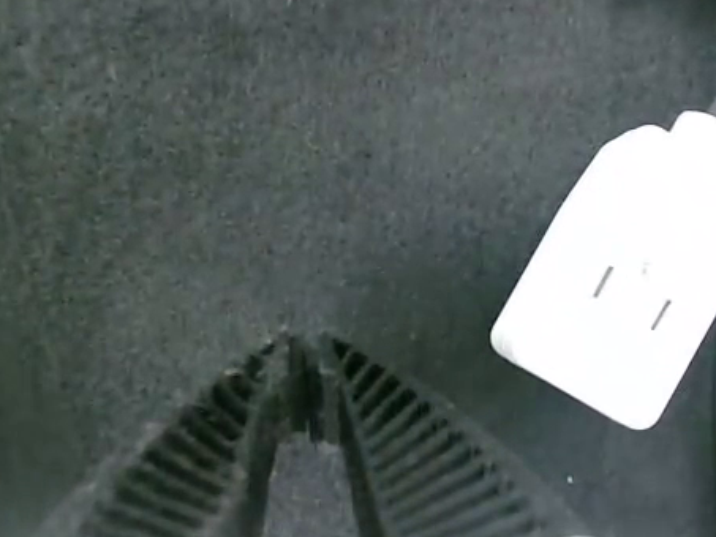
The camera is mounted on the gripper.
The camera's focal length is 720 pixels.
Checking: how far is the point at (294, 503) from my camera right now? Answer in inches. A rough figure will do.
Roughly 6 in from the viewpoint.
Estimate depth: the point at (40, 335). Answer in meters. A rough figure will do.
The depth is 0.14 m.
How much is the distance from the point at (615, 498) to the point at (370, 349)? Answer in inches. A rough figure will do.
Close to 2 in.
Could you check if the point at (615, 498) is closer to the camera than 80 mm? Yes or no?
no
